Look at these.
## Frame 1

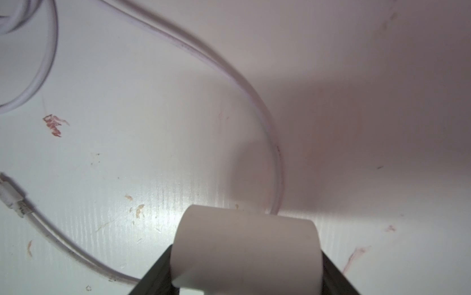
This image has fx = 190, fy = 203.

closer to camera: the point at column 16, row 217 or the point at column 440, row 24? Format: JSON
{"result": "point at column 440, row 24"}

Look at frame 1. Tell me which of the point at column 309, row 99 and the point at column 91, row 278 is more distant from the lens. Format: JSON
{"result": "point at column 91, row 278"}

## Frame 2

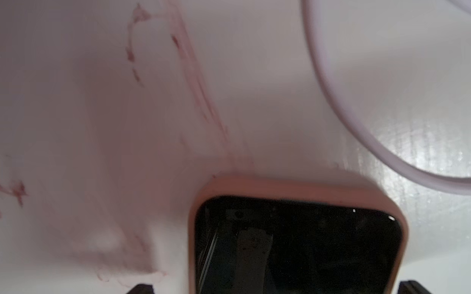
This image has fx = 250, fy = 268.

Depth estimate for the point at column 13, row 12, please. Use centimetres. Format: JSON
{"result_cm": 8.7}

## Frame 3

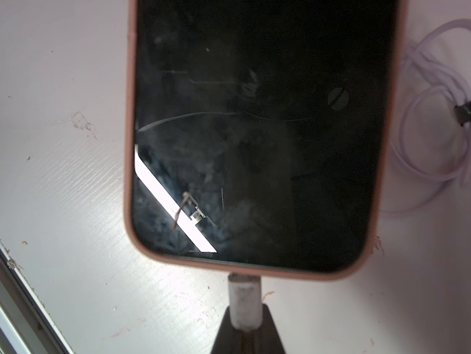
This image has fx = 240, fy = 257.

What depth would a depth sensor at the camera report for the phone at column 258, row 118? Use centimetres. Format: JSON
{"result_cm": 6.7}

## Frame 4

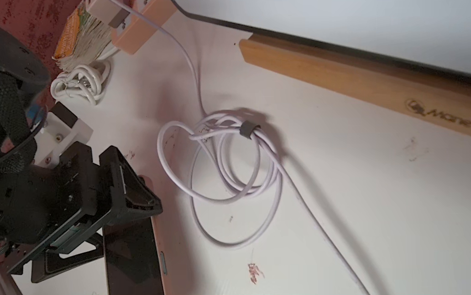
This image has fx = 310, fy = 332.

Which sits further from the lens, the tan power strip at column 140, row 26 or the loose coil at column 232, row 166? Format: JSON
{"result": "tan power strip"}

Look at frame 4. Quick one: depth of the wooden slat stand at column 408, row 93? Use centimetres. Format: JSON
{"result_cm": 16.9}

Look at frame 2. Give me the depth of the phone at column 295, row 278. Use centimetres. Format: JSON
{"result_cm": 9.1}

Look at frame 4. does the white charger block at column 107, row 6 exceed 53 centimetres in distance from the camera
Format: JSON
{"result": false}

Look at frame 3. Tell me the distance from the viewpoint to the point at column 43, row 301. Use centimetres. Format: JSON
{"result_cm": 19.4}

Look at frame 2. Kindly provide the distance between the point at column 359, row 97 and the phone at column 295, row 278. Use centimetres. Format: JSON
{"result_cm": 6.5}

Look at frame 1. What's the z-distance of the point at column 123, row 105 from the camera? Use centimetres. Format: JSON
{"result_cm": 13.4}

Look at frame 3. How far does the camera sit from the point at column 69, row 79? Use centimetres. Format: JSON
{"result_cm": 20.2}

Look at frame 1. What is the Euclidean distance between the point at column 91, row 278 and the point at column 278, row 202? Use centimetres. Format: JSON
{"result_cm": 15.4}

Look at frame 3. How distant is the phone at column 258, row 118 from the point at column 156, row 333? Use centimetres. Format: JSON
{"result_cm": 18.9}

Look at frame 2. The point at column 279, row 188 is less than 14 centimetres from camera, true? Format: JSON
{"result": true}

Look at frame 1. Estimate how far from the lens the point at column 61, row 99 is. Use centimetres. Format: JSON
{"result_cm": 13.5}

